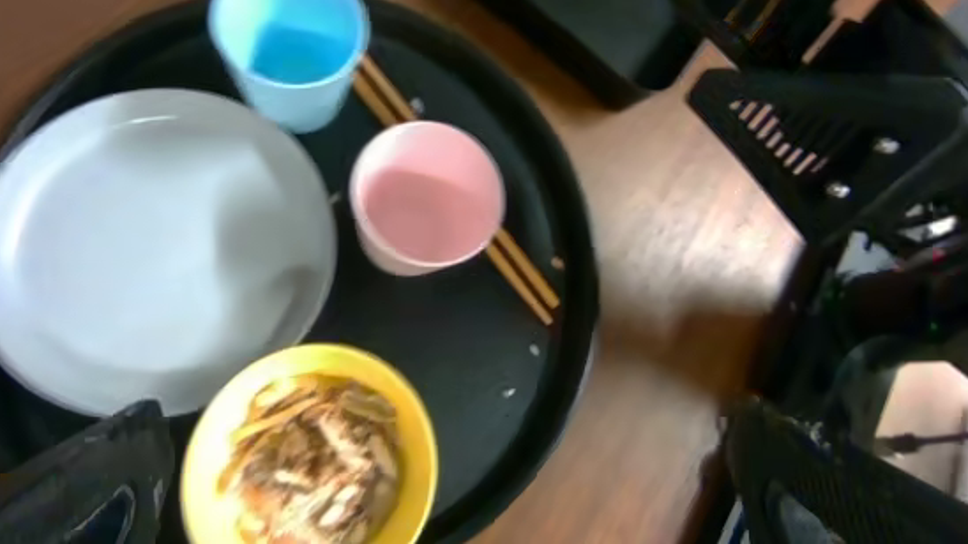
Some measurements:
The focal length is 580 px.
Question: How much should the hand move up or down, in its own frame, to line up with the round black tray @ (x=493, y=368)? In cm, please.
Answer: Shift 16.4cm down.

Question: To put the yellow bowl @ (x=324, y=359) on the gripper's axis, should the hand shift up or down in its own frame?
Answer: You'd move down.

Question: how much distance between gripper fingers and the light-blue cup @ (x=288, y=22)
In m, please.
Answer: roughly 0.299m

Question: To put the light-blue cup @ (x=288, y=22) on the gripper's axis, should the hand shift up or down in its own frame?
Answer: It's up in the gripper's frame.

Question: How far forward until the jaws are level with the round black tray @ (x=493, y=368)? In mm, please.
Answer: 212mm in the pointing direction.

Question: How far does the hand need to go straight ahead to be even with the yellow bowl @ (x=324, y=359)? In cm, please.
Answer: Roughly 17.7cm.

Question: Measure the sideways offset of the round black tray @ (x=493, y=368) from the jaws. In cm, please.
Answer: Approximately 2.5cm to the right.

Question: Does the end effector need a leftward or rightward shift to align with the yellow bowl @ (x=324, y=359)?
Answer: Left for the yellow bowl @ (x=324, y=359).

